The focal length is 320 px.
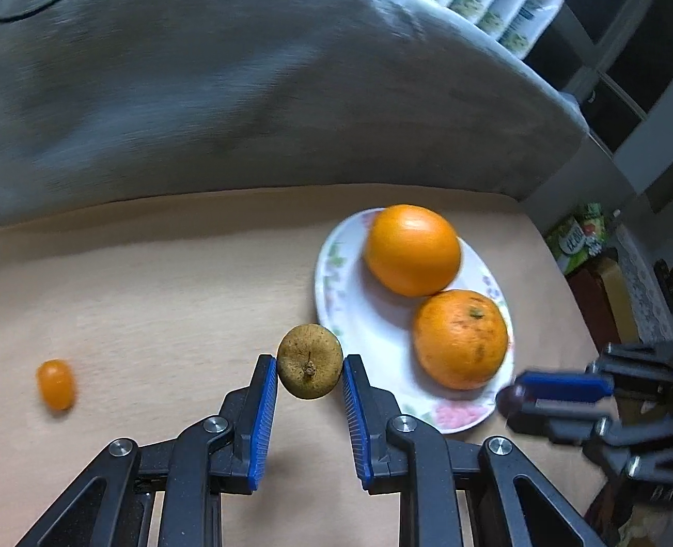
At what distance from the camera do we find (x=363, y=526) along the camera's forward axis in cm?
14.5

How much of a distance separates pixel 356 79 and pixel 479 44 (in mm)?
112

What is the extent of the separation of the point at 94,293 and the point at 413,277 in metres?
0.202

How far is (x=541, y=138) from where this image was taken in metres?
0.301

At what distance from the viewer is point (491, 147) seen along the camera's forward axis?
29.4cm

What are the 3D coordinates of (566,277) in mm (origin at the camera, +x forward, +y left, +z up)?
(640, -578, -6)

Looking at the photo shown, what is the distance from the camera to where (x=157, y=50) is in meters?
0.107

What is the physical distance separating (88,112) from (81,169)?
3.3cm

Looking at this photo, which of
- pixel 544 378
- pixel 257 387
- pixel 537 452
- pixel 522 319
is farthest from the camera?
pixel 522 319

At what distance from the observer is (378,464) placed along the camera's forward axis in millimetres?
67

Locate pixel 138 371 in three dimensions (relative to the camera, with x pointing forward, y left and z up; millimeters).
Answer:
(145, 109, -54)

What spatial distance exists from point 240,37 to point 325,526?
0.875ft

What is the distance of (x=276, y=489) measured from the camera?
0.466 feet

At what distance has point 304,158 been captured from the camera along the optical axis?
0.681ft

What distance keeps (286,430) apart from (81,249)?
0.176 m

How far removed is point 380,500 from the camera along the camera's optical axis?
0.157 metres

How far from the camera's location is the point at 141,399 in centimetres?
13.8

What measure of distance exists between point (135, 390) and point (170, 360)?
2.8cm

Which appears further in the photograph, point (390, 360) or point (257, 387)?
point (390, 360)

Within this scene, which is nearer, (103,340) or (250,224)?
(103,340)

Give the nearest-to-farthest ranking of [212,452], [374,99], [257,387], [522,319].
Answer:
[212,452] → [257,387] → [374,99] → [522,319]

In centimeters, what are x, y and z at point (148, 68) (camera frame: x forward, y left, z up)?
(11.2, 9.0, 10.3)

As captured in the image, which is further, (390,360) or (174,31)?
(390,360)
